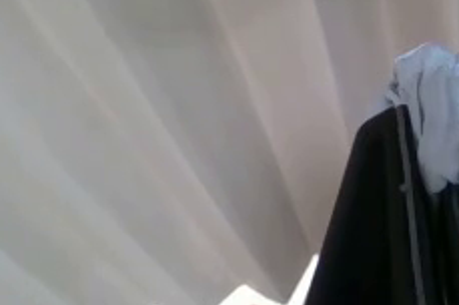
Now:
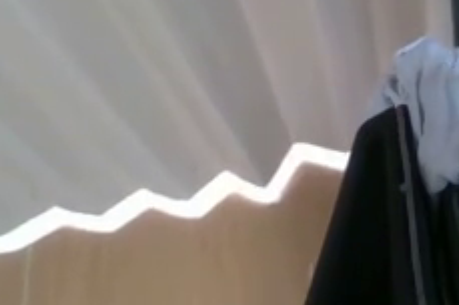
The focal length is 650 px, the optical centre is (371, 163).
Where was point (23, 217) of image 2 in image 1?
out of view
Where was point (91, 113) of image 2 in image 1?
[104, 252]
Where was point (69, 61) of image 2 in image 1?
[82, 206]
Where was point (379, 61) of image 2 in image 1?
hidden
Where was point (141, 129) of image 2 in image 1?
[156, 265]
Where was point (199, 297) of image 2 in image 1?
out of view
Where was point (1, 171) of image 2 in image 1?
out of view
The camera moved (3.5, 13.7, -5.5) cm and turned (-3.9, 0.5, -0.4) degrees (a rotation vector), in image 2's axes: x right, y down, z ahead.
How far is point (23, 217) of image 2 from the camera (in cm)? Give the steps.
In image 1: out of view, so can't triangulate
Estimated depth ≈ 114.4 cm
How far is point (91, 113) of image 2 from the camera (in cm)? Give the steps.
In image 1: (104, 252)
Lens distortion: small
Without the rotation = (104, 252) rotated by (3.9, -0.5, 0.4) degrees = (99, 206)
Shift in y = 206 - 113 = 93 px
Pixels from centre = 206 - 163 = 43 px
Depth = (focal length · move down - pixels from centre · move ahead) / shift = (650 · 13.7 - 43 · (-5.5)) / 93 = (8905 - (-236.5)) / 93 = 9141.5 / 93 = 98.3 cm
